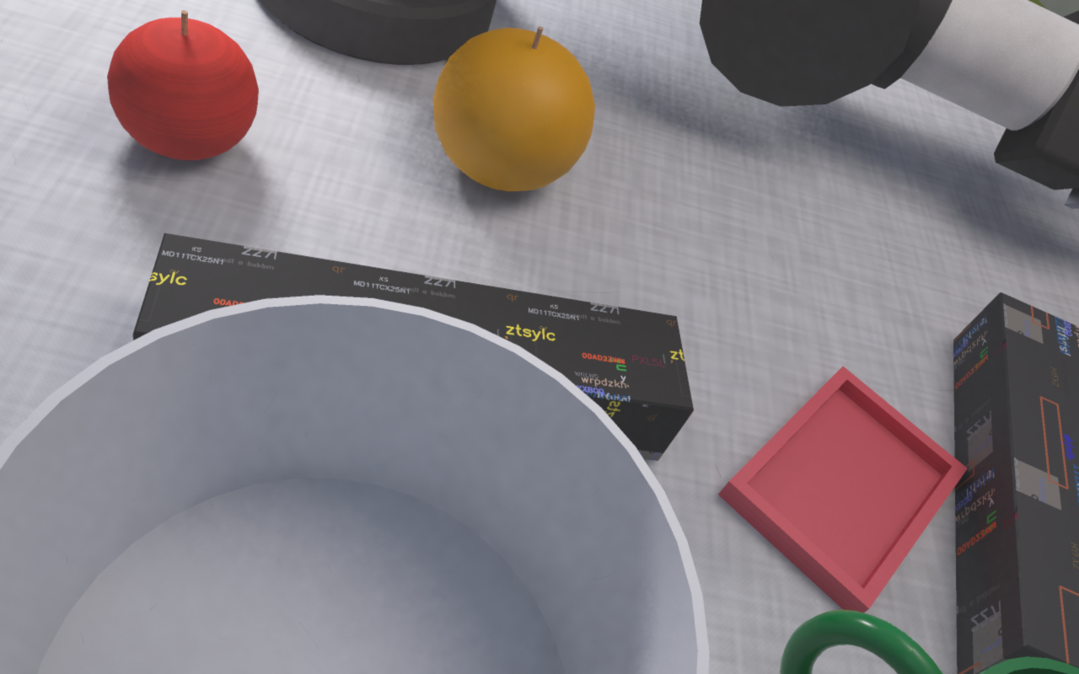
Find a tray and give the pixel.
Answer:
(845, 489)

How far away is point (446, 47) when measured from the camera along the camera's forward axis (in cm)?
49.6

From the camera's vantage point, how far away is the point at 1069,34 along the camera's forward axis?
1.570ft

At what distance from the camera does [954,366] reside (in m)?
0.463

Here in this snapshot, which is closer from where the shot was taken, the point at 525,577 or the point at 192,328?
the point at 192,328

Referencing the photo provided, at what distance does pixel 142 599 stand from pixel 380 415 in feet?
0.296

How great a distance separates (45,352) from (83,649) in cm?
11.4

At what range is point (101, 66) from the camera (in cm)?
42.9

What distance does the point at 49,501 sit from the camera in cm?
23.0

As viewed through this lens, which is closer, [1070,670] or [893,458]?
[1070,670]

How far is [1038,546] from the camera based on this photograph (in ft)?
1.146

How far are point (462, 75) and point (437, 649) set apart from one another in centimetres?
24.4

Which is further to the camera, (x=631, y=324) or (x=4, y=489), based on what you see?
(x=631, y=324)

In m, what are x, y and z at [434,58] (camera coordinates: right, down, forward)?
(-0.057, -0.151, 0.498)

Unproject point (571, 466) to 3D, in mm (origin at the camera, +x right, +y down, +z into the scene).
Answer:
(10, 39, 274)

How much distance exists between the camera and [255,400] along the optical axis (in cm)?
27.8

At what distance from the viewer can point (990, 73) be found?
0.482 m

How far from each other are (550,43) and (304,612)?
269 mm
